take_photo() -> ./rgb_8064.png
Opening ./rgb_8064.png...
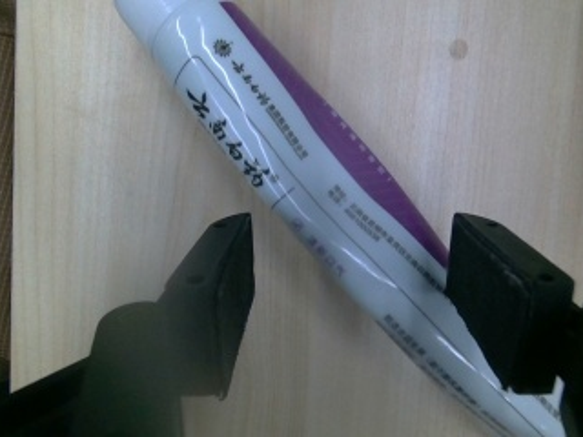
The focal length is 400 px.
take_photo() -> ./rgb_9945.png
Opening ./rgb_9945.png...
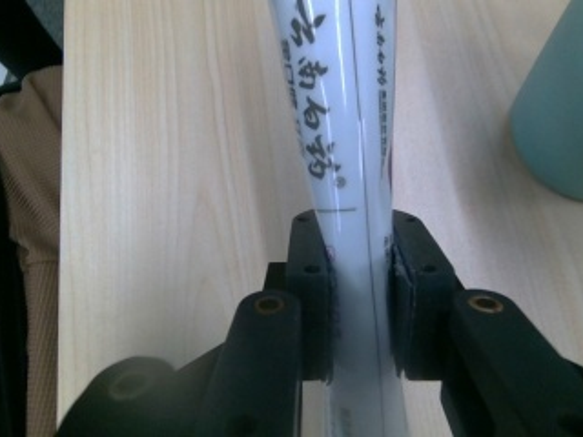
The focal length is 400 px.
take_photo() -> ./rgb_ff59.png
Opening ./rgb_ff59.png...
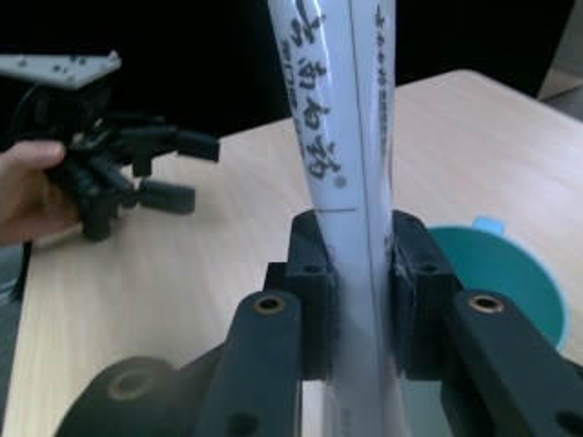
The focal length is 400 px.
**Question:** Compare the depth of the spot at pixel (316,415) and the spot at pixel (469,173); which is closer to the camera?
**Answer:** The spot at pixel (316,415).

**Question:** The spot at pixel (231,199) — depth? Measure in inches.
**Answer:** 16.4 inches.

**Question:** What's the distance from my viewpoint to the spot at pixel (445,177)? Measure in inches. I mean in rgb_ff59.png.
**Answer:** 15.5 inches.

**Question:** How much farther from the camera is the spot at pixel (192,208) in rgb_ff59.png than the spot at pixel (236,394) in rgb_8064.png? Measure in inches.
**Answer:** 6.4 inches.

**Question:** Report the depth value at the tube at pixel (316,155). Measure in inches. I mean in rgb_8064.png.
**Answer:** 4.4 inches.

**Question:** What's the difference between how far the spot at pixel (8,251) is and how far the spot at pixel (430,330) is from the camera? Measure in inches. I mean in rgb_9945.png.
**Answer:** 7.6 inches.

